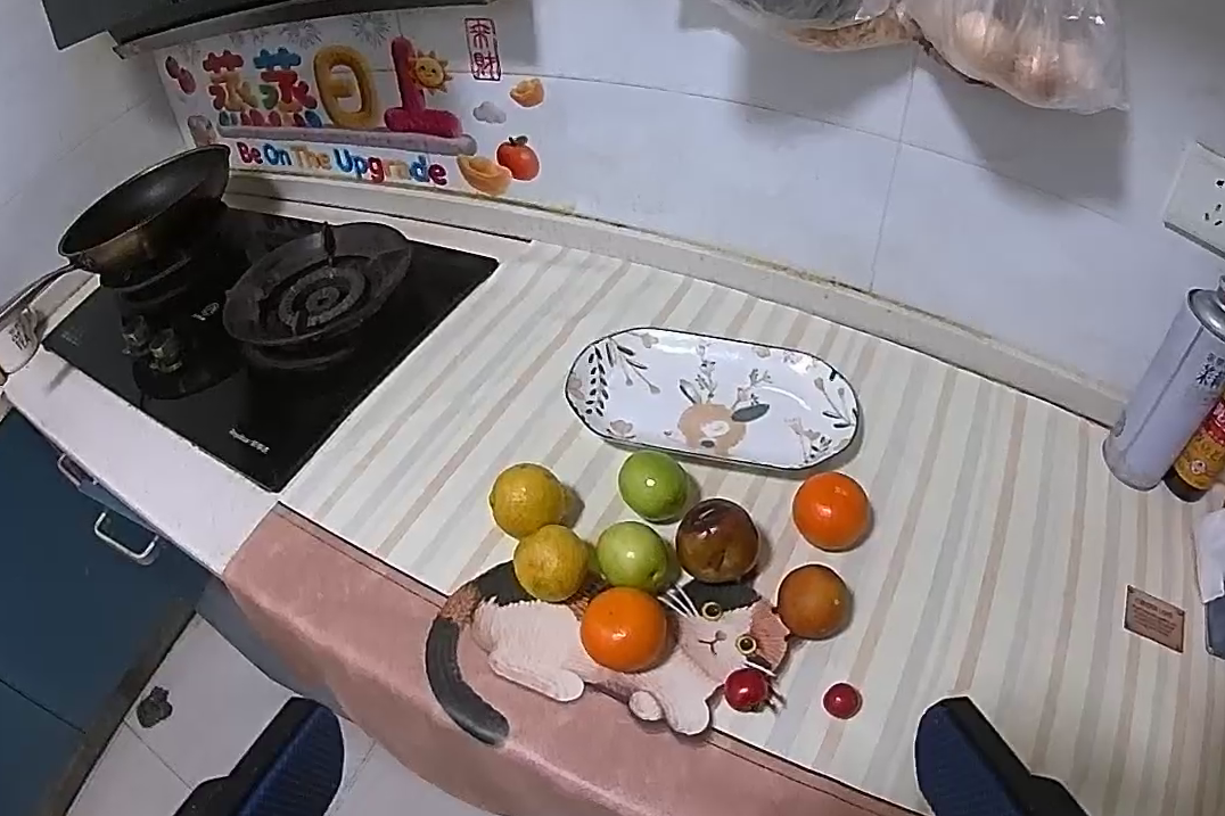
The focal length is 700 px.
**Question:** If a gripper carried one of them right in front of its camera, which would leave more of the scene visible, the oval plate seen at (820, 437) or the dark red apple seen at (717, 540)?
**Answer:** the dark red apple

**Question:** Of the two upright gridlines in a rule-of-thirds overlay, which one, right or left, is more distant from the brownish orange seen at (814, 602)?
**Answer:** left

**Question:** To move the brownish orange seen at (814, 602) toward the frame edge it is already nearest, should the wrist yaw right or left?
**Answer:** left

